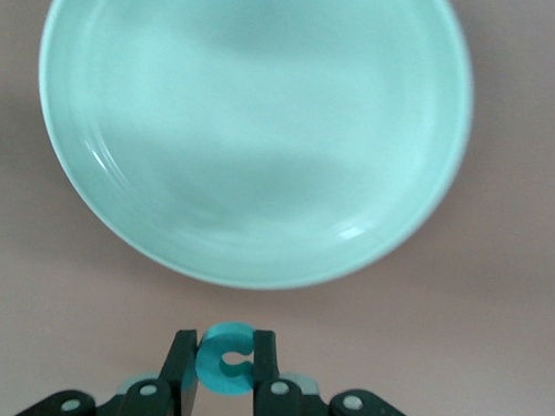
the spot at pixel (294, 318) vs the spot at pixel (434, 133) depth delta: 104 mm.
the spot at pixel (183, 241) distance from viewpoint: 253 mm.
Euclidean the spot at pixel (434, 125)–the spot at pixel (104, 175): 171 mm.
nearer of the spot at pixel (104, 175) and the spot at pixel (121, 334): The spot at pixel (104, 175).
